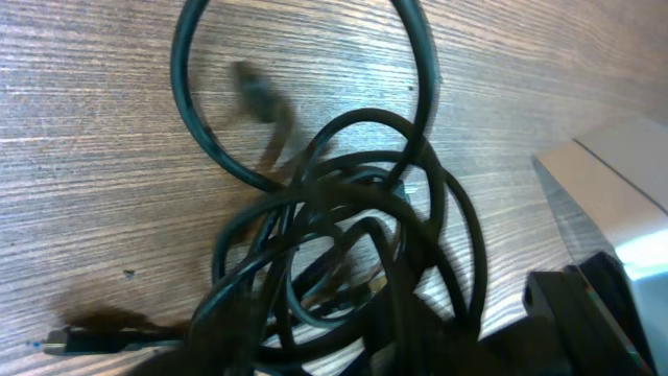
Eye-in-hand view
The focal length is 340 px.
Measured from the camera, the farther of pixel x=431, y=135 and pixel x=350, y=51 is pixel x=431, y=135.
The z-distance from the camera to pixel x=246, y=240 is 6 inches.
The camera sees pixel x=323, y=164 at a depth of 6 inches.
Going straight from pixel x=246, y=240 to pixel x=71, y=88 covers 3 inches.
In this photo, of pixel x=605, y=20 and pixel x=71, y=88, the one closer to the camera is pixel x=71, y=88.
